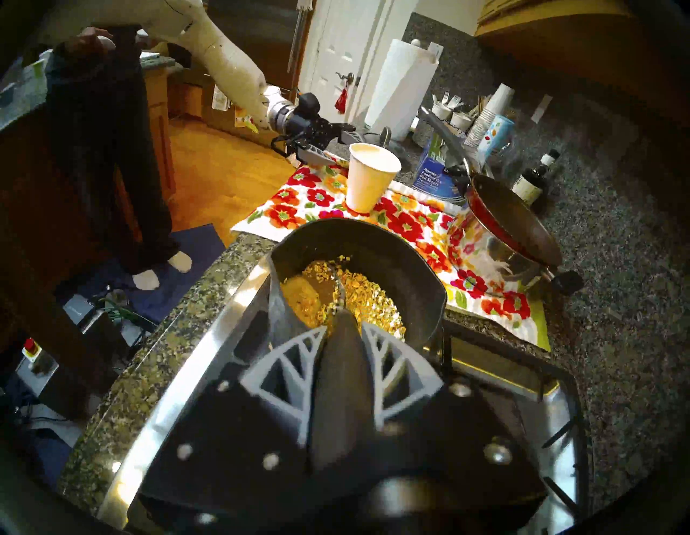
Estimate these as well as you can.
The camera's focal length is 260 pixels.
Input: From end to end, how long is the cup near x=377, y=170 (mm)? Digits only.
Output: 116
